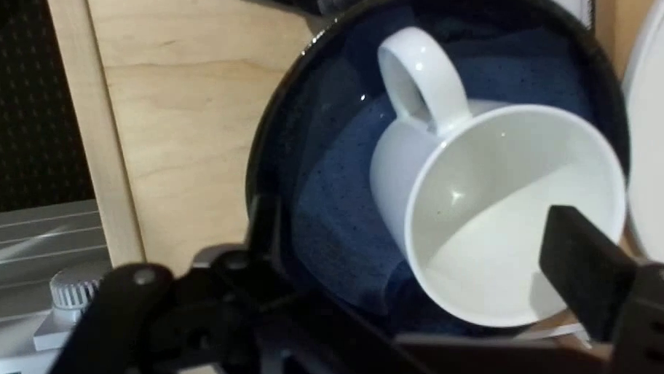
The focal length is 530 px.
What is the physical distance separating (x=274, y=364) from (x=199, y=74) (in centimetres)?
22.3

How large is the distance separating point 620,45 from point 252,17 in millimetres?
200

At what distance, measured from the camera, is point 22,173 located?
1.000 metres

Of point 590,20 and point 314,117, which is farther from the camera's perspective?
point 590,20

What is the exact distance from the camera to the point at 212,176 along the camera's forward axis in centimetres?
30.7

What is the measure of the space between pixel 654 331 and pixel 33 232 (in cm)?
79.1

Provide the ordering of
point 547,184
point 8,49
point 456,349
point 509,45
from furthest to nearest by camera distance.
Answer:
point 8,49
point 509,45
point 547,184
point 456,349

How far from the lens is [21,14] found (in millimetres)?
909

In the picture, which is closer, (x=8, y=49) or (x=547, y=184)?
(x=547, y=184)

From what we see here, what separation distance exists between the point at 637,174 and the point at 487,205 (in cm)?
8.5

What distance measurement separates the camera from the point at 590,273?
0.453 ft

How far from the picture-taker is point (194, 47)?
28.6 centimetres

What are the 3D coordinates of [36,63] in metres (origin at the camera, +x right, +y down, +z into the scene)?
(-0.530, -0.221, 0.940)

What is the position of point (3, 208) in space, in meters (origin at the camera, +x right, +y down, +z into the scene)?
(-0.633, 0.040, 1.018)

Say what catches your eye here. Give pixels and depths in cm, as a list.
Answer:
- cup (394, 179): 23.6 cm

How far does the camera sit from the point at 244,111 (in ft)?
0.982

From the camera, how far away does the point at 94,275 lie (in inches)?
17.50

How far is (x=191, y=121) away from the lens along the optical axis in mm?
297
